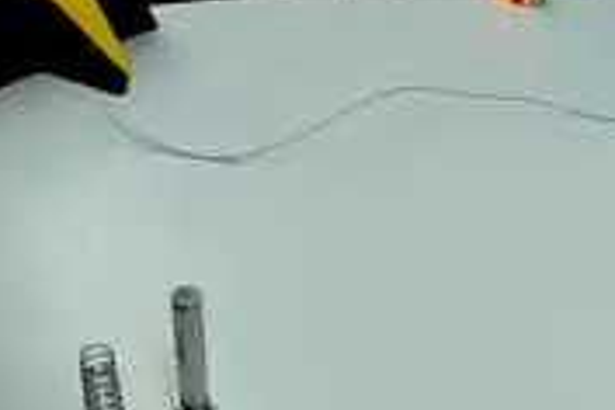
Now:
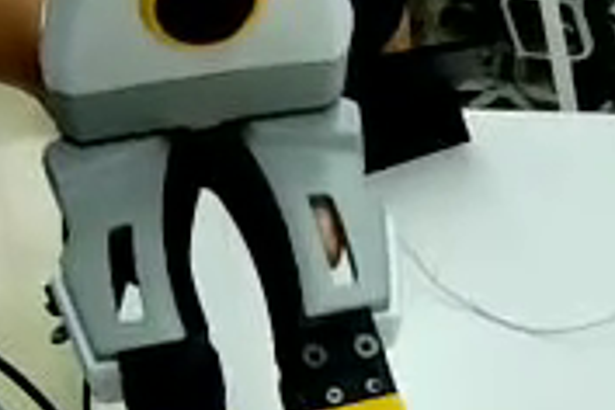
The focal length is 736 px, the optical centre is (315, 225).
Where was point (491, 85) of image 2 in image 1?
hidden
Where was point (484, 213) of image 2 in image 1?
[172, 79]
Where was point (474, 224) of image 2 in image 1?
[162, 88]
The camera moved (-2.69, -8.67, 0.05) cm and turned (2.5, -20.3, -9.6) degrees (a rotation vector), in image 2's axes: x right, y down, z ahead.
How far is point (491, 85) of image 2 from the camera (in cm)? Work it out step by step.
Same point in image 1: hidden, so can't triangulate
Depth ~ 258.3 cm
